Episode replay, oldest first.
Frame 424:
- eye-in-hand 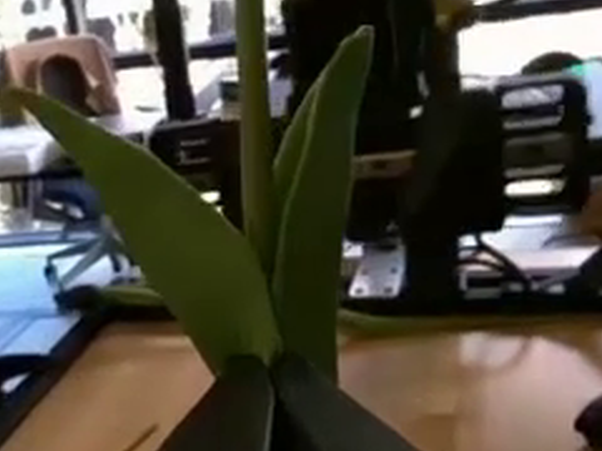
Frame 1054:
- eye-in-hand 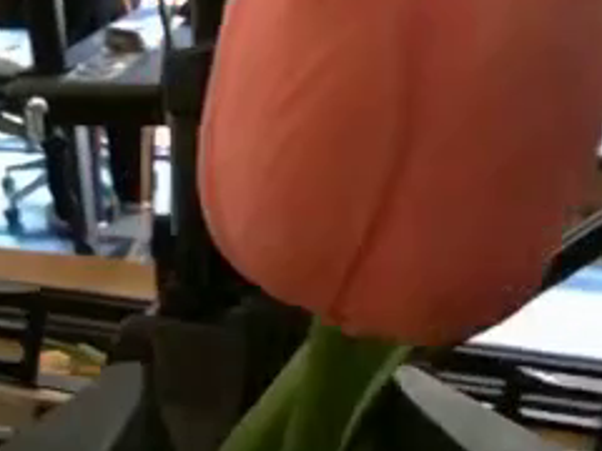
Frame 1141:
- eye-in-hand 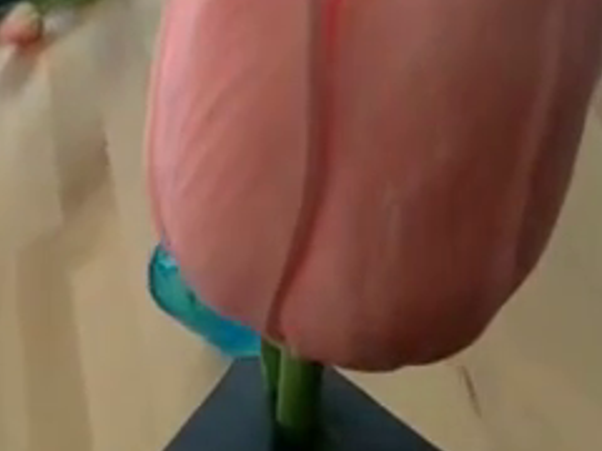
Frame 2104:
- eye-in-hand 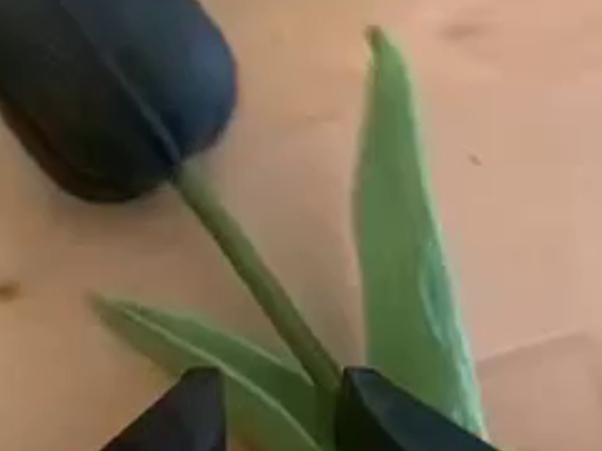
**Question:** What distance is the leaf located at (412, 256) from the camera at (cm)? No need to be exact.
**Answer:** 14 cm.

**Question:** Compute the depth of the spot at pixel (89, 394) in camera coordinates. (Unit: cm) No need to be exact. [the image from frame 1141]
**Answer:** 54 cm.

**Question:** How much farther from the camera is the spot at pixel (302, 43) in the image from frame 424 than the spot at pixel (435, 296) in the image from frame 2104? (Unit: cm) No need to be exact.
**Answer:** 23 cm.

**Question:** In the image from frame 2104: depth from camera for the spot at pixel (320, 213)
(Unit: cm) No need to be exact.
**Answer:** 14 cm.

